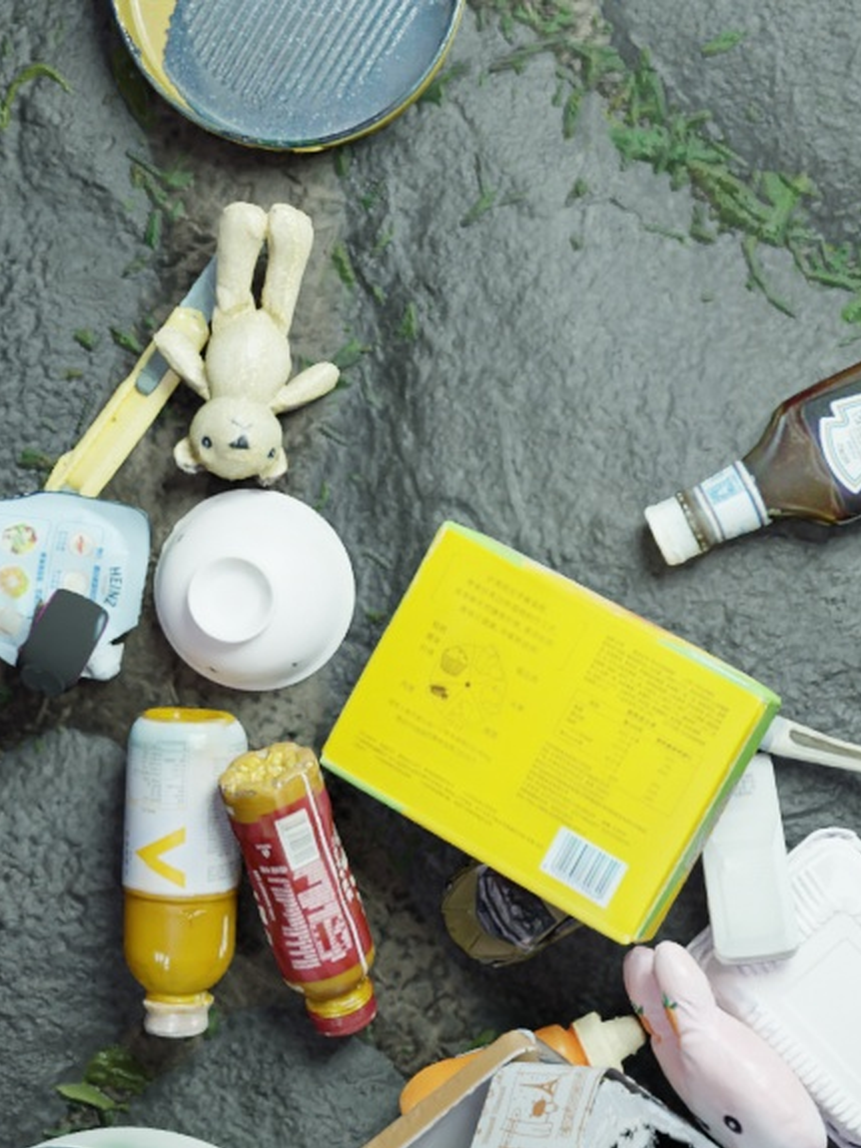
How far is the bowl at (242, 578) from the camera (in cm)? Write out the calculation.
Edge pixels: (253, 488), (253, 692)
Physical span ≈ 11.7 cm
Span in the image = 692 - 488 = 204 px
Focal length ≈ 1830 px
Depth = focal length × physical span / span in the image = 1830 × 11.7 / 204 = 105.0 cm
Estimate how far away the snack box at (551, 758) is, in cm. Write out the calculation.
Edge pixels: (376, 645), (711, 825)
Physical span ≈ 21.1 cm
Span in the image = √((711 - 376)² + (825 - 645)²) = 380 px
Depth = focal length × physical span / span in the image = 1830 × 21.1 / 380 = 101.6 cm
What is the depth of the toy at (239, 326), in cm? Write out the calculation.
Edge pixels: (226, 206), (271, 484)
Physical span ≈ 15.8 cm
Span in the image = √((271 - 226)² + (484 - 206)²) = 282 px
Depth = focal length × physical span / span in the image = 1830 × 15.8 / 282 = 102.5 cm
